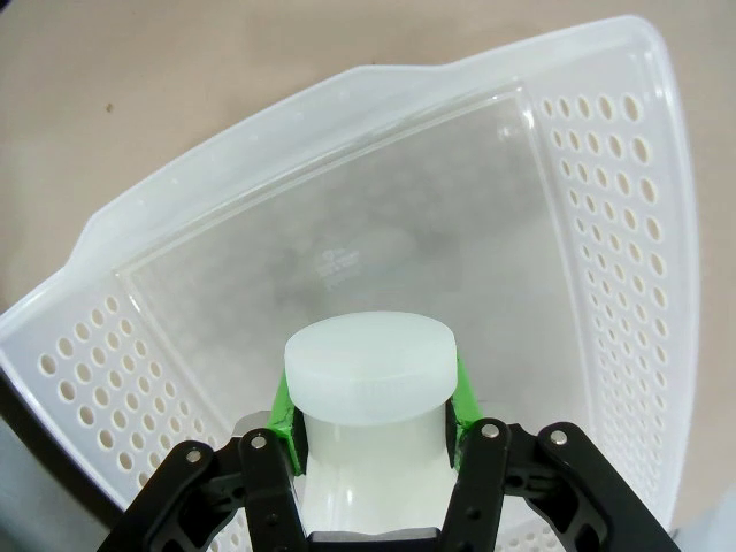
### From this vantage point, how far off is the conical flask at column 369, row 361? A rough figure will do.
Its depth is about 12 cm.

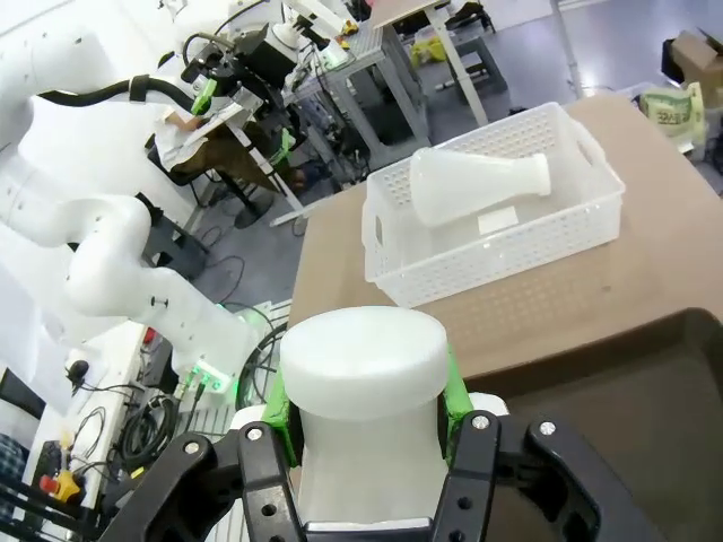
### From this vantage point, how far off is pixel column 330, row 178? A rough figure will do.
Its depth is about 267 cm.

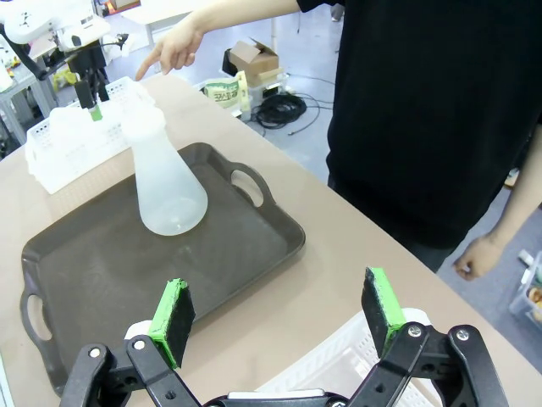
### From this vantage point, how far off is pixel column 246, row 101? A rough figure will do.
Its depth is about 200 cm.

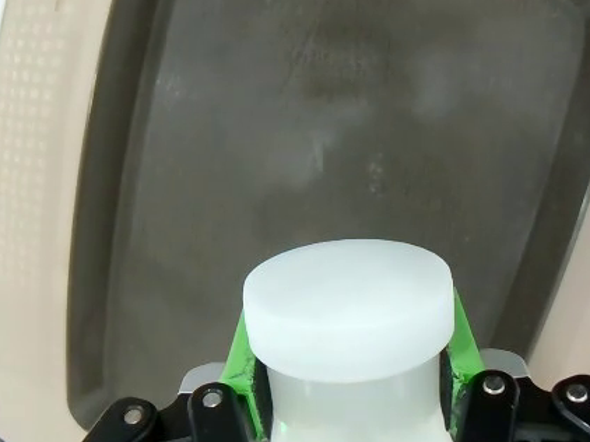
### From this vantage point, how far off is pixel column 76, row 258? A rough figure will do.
Its depth is about 31 cm.

